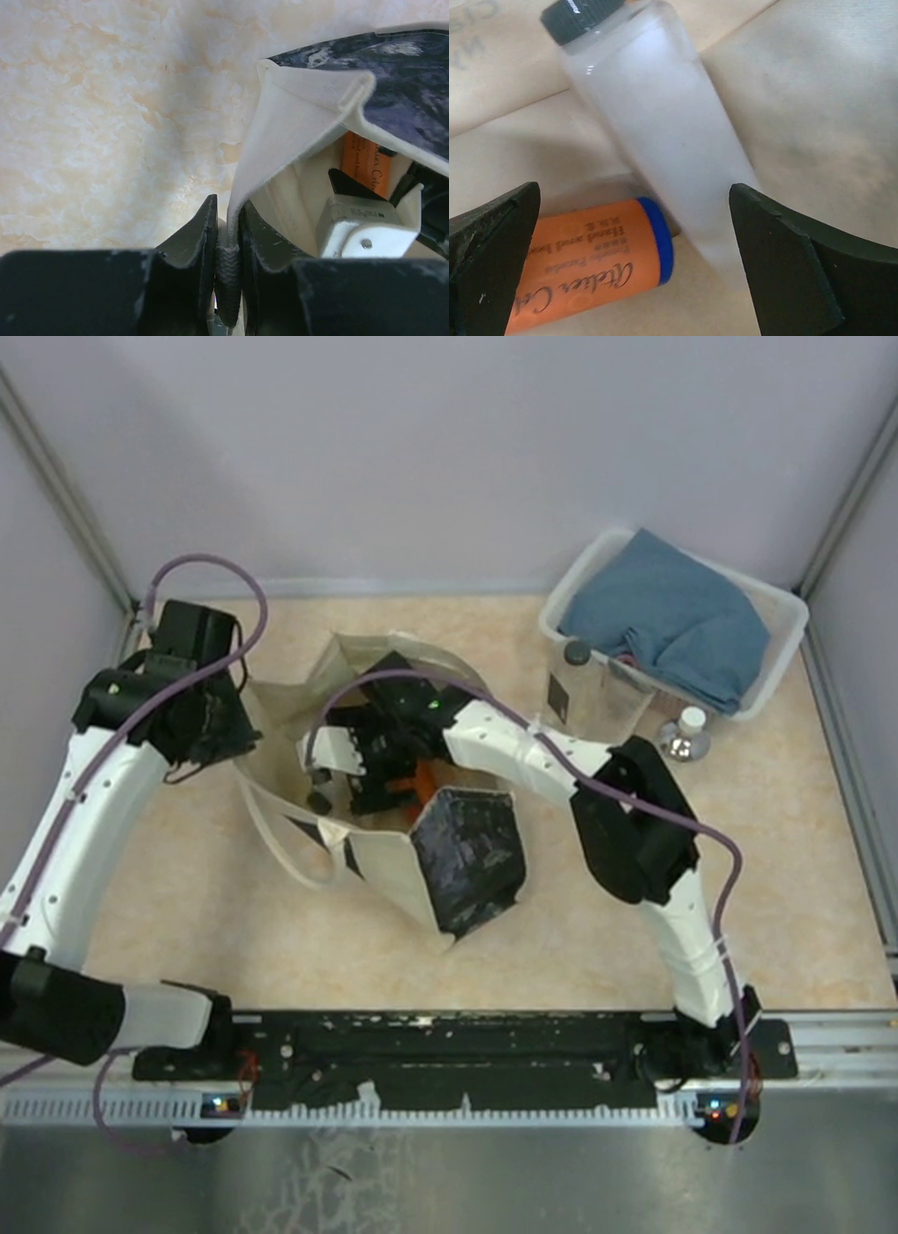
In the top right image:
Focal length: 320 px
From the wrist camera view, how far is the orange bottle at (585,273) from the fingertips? 48 mm.
